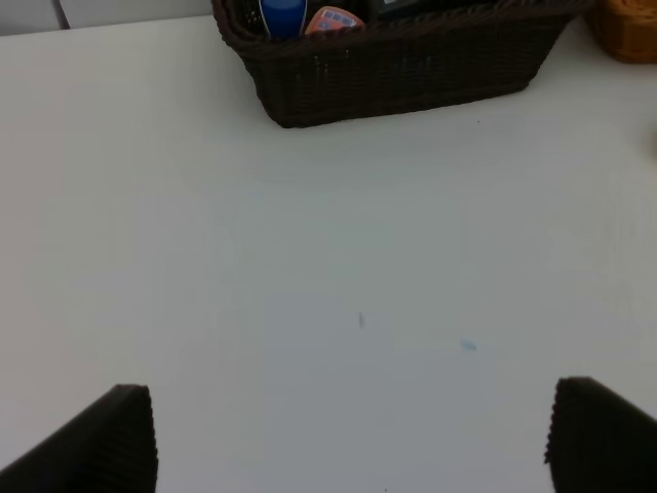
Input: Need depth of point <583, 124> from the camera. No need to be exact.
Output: about 505 mm
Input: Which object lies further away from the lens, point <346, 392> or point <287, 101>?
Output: point <287, 101>
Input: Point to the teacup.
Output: teacup not found
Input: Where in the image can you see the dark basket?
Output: <411, 67>
